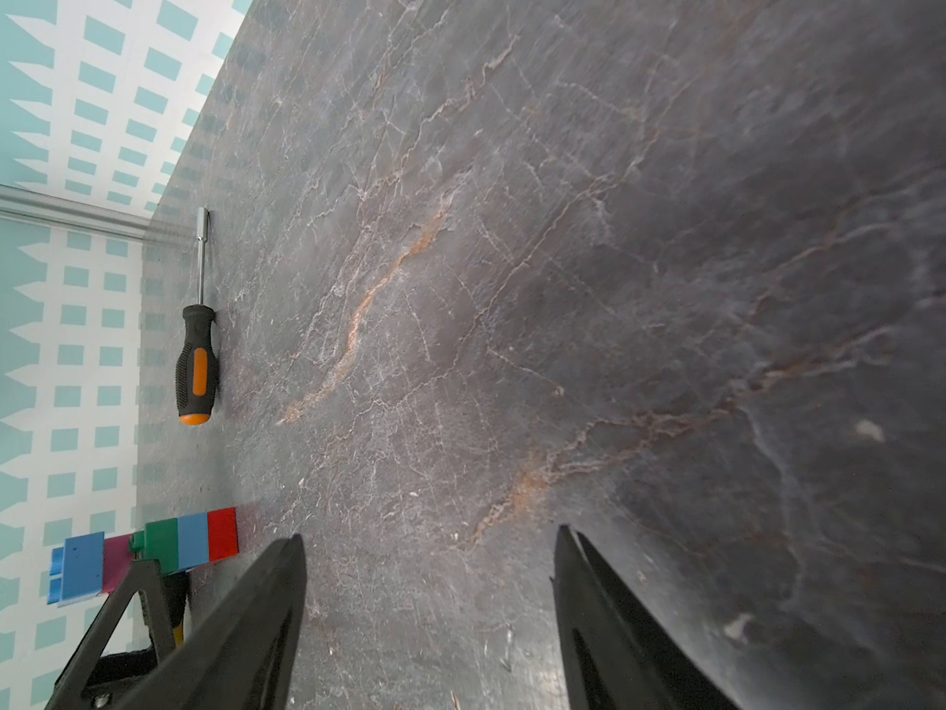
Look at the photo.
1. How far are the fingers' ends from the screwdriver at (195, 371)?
12.2 in
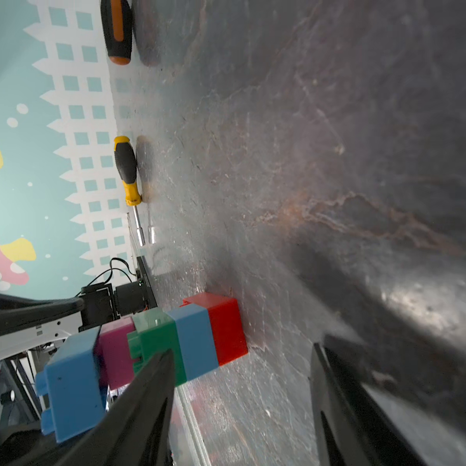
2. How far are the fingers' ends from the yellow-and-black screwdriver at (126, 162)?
15.8 in
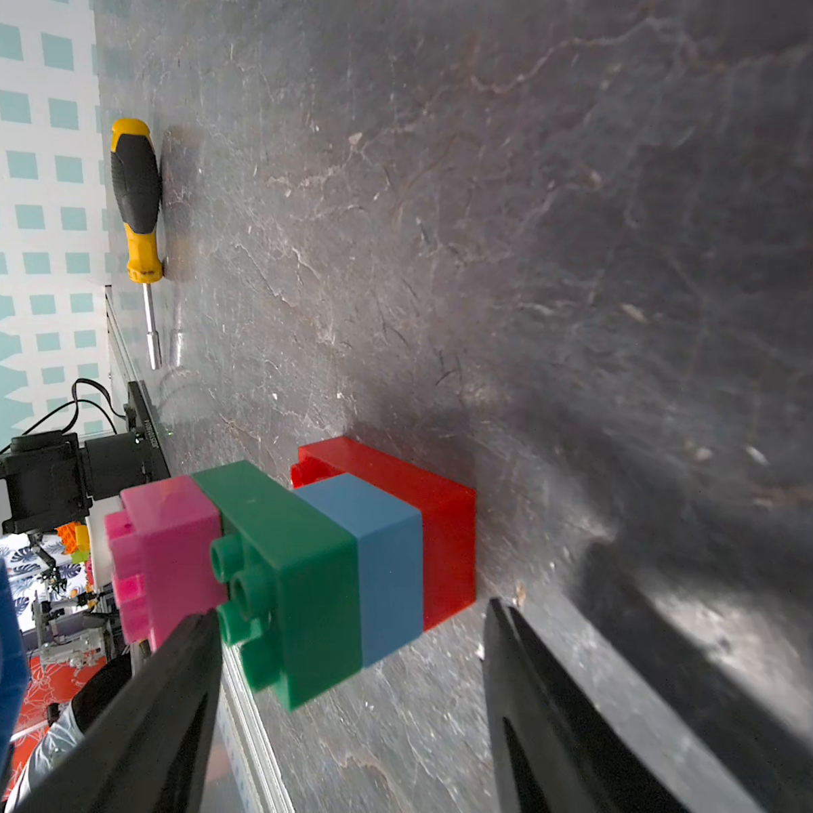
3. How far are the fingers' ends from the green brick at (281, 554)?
0.9 in
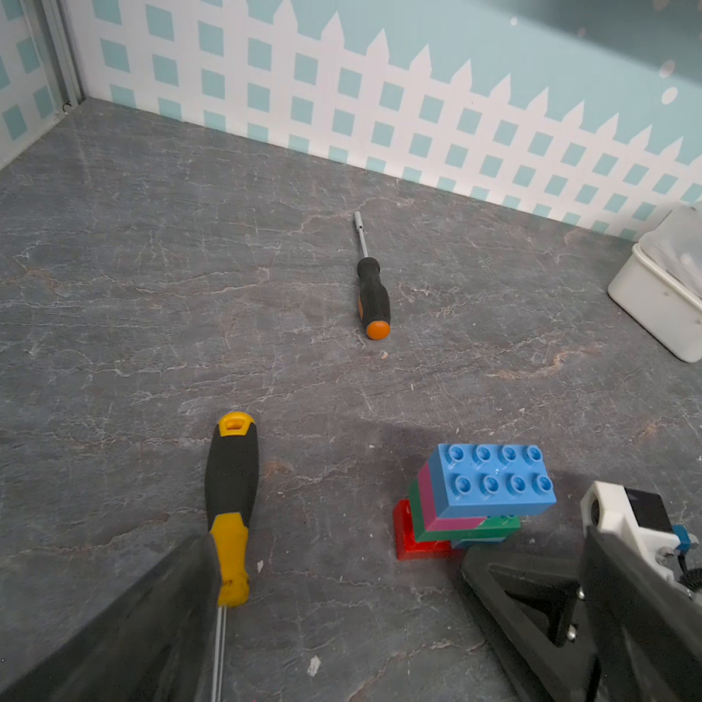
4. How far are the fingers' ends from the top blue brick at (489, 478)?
5.2 in
